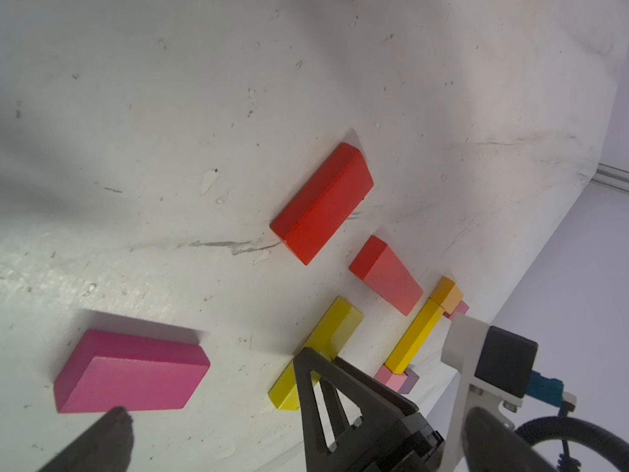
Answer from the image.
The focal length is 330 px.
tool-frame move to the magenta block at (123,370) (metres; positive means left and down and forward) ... [+0.08, +0.02, +0.04]
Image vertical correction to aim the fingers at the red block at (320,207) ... up
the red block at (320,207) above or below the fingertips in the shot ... above
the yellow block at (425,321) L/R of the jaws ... right
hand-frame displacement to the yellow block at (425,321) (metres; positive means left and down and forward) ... [-0.14, +0.16, +0.24]
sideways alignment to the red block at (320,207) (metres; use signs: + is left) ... -0.01
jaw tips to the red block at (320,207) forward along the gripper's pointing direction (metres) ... 0.10
